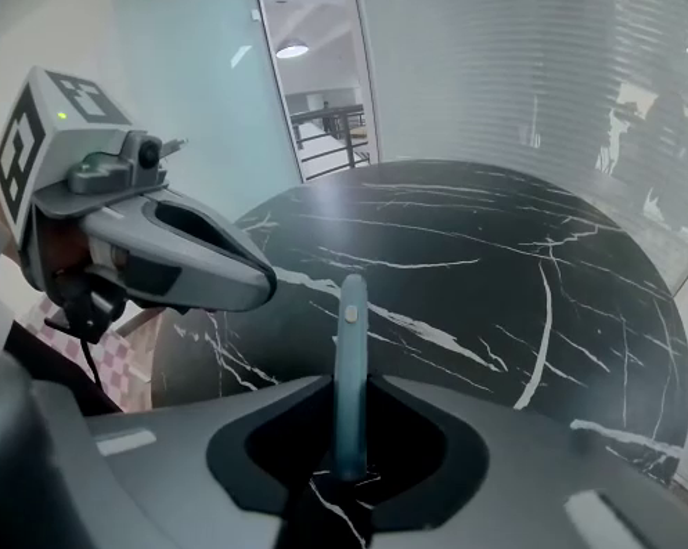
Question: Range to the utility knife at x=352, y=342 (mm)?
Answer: About 108 millimetres from the camera.

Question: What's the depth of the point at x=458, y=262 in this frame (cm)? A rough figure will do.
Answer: Approximately 22 centimetres.

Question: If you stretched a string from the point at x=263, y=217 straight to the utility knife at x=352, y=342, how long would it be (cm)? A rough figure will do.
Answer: Close to 41 centimetres.

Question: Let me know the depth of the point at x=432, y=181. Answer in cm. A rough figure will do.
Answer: Estimated at 42 centimetres.

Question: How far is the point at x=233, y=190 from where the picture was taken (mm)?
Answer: Close to 1364 millimetres.

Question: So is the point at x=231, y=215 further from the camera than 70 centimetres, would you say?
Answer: Yes

